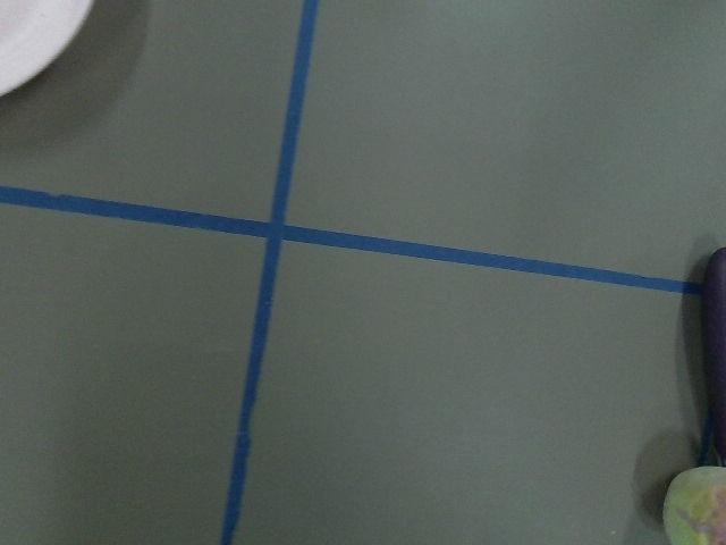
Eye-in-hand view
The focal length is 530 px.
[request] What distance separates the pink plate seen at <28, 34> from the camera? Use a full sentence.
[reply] In camera coordinates, the pink plate seen at <28, 34> has a depth of 29.5 centimetres.
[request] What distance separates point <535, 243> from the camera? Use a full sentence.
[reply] In camera coordinates, point <535, 243> has a depth of 40.2 centimetres.
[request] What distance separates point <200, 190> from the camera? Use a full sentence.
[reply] In camera coordinates, point <200, 190> has a depth of 33.6 centimetres.
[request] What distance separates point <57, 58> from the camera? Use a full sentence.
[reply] In camera coordinates, point <57, 58> has a depth of 30.7 centimetres.
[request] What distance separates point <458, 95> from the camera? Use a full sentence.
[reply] In camera coordinates, point <458, 95> has a depth of 37.6 centimetres.
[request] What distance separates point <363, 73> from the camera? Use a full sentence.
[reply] In camera coordinates, point <363, 73> has a depth of 35.7 centimetres.
